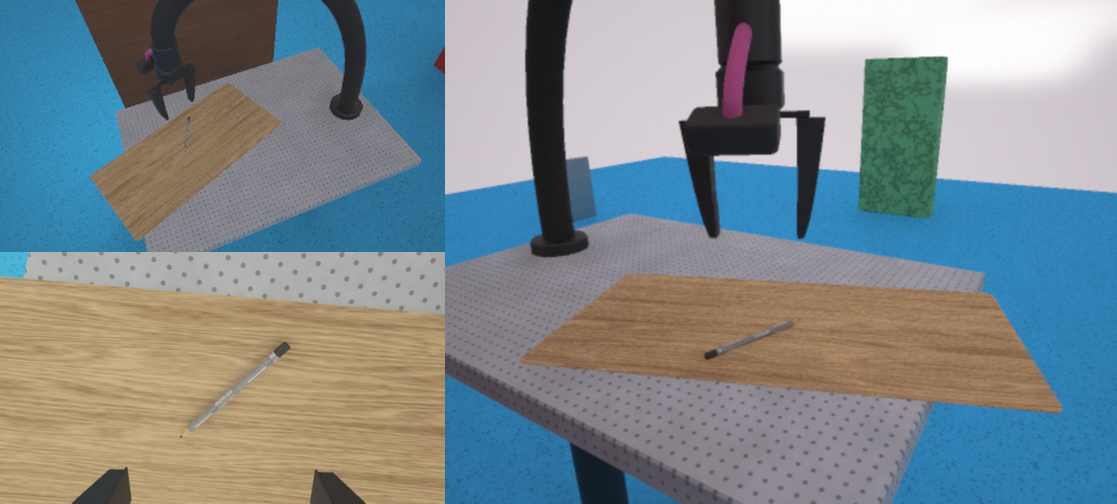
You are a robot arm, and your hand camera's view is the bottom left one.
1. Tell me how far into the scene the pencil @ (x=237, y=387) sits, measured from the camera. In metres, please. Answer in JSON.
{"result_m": 0.217}
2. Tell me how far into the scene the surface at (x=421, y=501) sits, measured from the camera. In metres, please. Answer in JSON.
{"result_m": 0.257}
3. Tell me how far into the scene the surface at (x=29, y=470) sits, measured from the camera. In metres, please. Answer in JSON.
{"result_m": 0.255}
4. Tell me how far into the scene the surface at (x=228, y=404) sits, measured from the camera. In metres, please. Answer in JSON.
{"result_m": 0.230}
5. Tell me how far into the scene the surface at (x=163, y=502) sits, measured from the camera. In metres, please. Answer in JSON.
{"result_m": 0.264}
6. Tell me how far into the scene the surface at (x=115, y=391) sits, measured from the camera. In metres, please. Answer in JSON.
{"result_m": 0.228}
